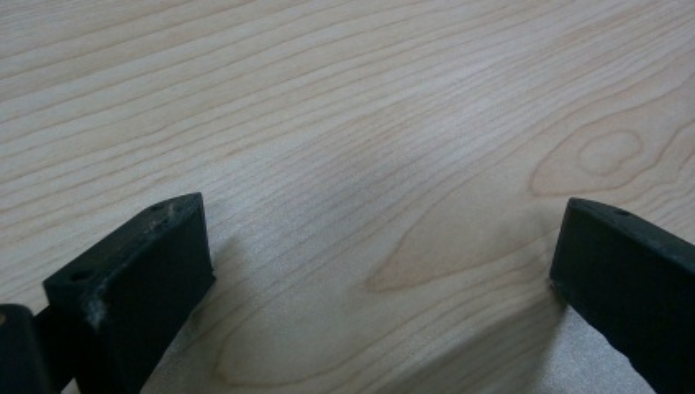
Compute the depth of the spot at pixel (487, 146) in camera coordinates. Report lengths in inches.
The camera is 4.4 inches from the spot at pixel (487, 146).
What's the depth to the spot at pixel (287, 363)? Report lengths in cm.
About 8.4 centimeters.
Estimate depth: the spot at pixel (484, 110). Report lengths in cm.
It's about 11.9 centimeters away.
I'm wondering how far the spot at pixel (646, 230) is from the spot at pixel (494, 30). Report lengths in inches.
3.9 inches or so.
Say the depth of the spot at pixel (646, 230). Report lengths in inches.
Close to 2.6 inches.
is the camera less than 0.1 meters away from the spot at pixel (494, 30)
No.
